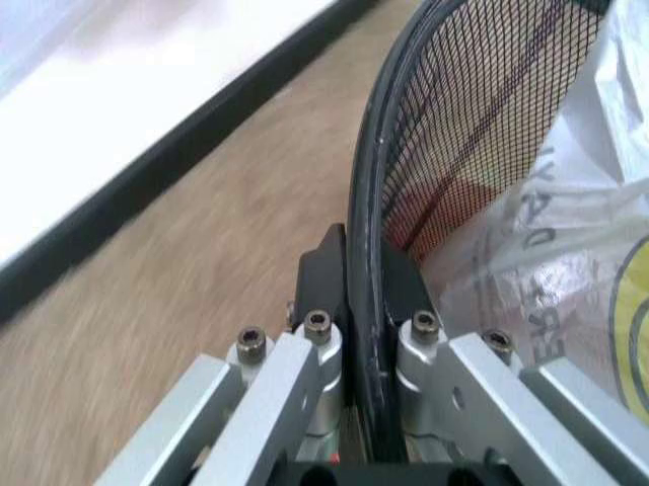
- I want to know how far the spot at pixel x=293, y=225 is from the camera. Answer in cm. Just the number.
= 37.6
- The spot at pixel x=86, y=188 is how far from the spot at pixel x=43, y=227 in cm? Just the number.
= 4.4
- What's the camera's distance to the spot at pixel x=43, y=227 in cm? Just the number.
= 29.4
